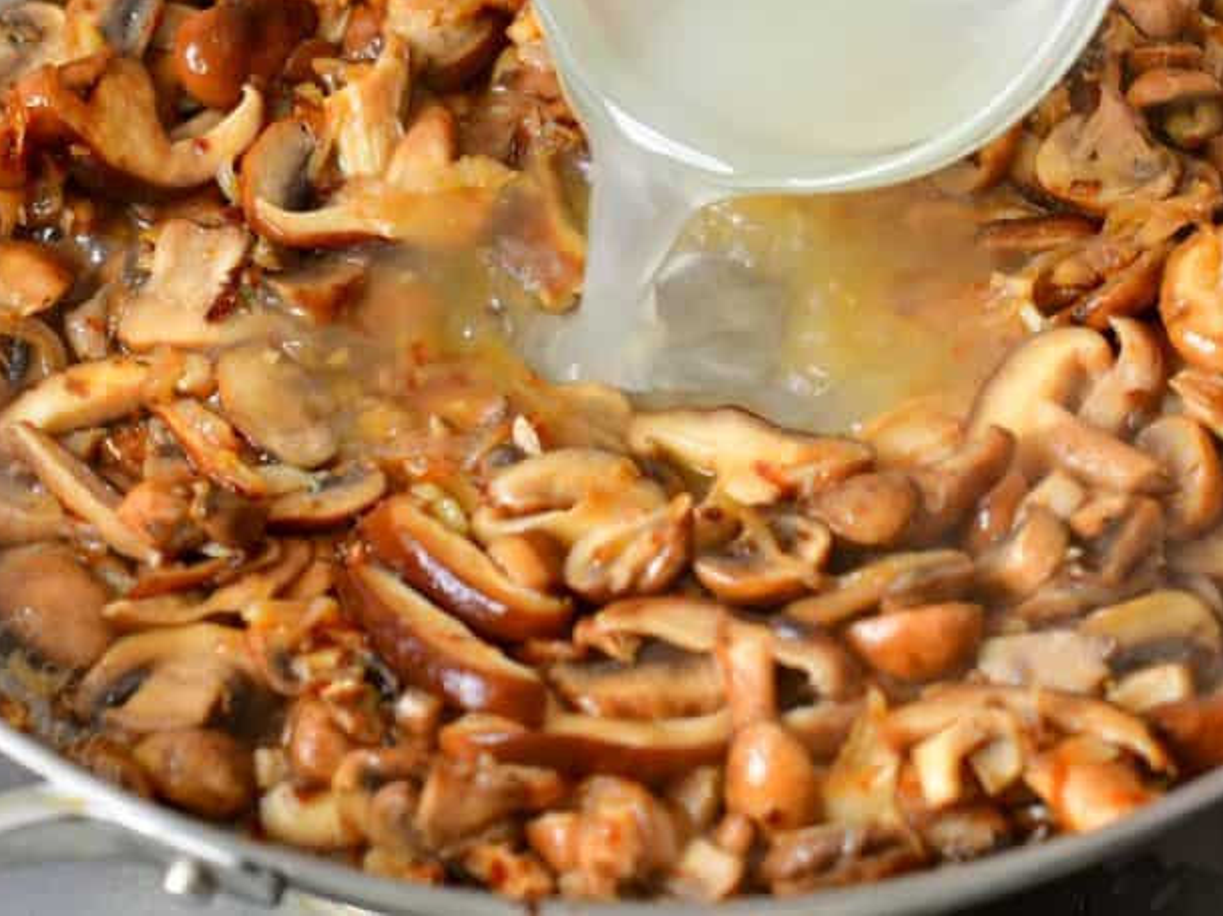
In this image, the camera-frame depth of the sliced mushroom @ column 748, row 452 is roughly twenty-one inches.
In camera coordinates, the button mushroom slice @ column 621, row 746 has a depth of nineteen inches.
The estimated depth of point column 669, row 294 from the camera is twenty-two inches.
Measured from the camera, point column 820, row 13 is twenty-one inches away.
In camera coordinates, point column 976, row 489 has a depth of twenty-one inches.
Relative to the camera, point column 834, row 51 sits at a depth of twenty inches.
